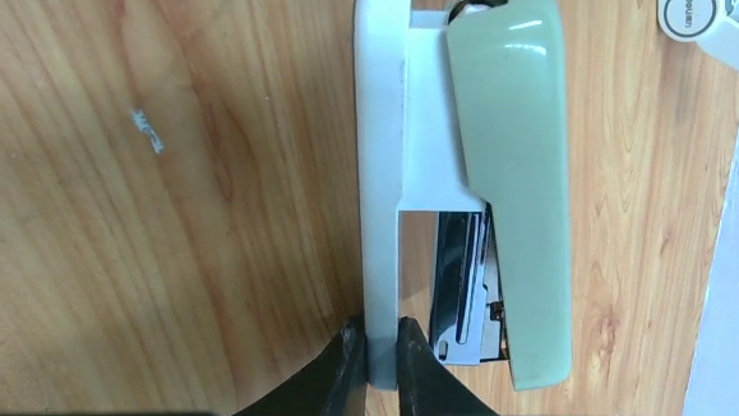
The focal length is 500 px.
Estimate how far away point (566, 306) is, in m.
0.119
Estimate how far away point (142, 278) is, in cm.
10.9
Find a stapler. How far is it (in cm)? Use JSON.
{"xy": [461, 82], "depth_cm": 8.7}
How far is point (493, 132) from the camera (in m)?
0.092
